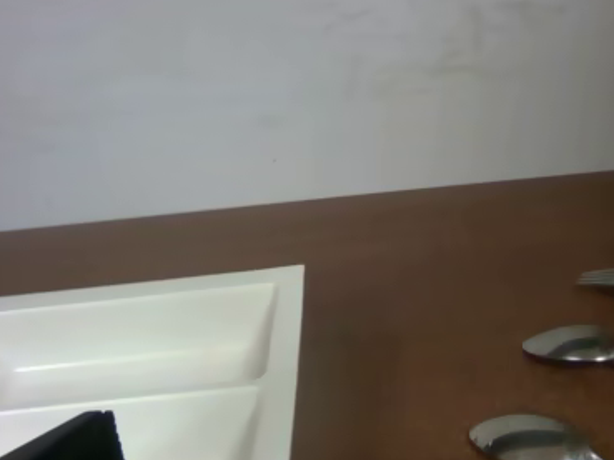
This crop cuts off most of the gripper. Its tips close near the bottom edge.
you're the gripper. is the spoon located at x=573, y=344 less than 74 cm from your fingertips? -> yes
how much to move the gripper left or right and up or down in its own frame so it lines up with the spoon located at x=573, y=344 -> right 13.4 cm; down 14.1 cm
